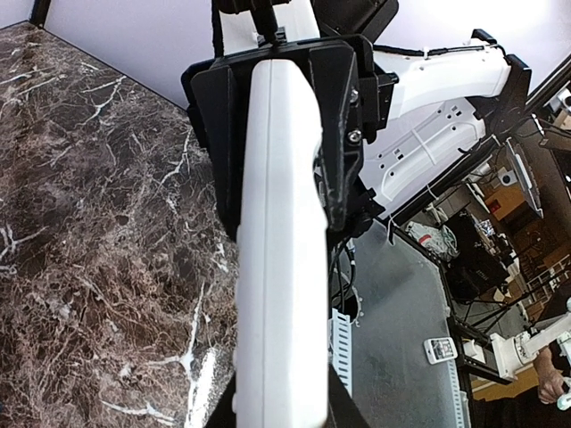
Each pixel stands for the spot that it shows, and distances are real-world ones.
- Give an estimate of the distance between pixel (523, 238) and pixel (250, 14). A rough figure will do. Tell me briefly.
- 523 centimeters or so.
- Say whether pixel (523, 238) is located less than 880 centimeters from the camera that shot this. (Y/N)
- Y
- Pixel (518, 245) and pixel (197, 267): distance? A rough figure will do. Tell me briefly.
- ~512 centimeters
